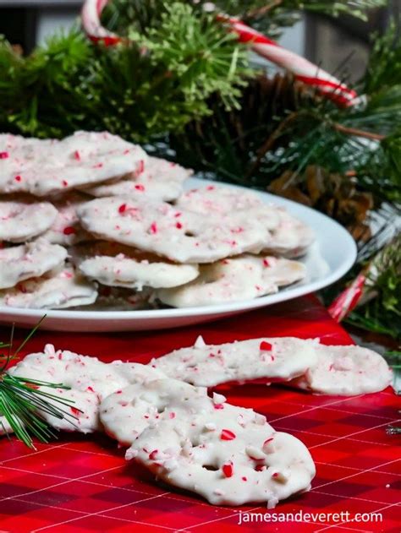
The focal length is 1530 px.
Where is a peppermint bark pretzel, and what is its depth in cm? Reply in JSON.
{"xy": [280, 364], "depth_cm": 44.4}
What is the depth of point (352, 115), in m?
0.606
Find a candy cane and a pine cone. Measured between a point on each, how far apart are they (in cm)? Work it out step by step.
Candy cane: pixel (348, 299), depth ≈ 53.5 cm
Pine cone: pixel (239, 126), depth ≈ 62.6 cm
Gap across the image ≈ 7.8 cm
Depth gap = 62.6 - 53.5 = 9.1 cm
Distance = √(gap across the image² + depth gap²) = √(7.8² + 9.1²) = 12.0 cm
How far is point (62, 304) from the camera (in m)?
0.479
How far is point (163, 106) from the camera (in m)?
0.583
